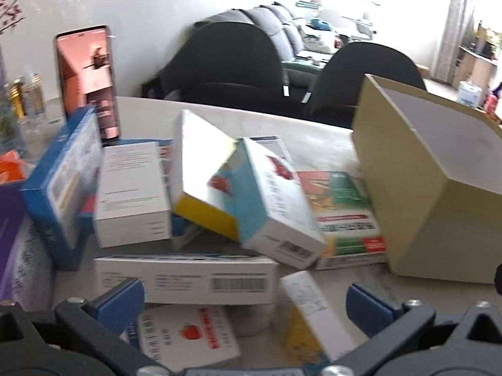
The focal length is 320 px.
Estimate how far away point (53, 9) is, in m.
0.538
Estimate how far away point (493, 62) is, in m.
2.788
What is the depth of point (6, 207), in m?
0.230
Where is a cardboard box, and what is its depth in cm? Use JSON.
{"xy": [178, 278], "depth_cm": 20.7}
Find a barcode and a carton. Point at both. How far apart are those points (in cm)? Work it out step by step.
Barcode: pixel (218, 284), depth ~ 20.9 cm
Carton: pixel (131, 208), depth ~ 24.3 cm
Gap across the image ~ 9.0 cm
Depth gap = 24.3 - 20.9 = 3.4 cm
Straight-line distance = sqrt(gap across the image**2 + depth gap**2) = sqrt(9.0**2 + 3.4**2) = 9.6 cm
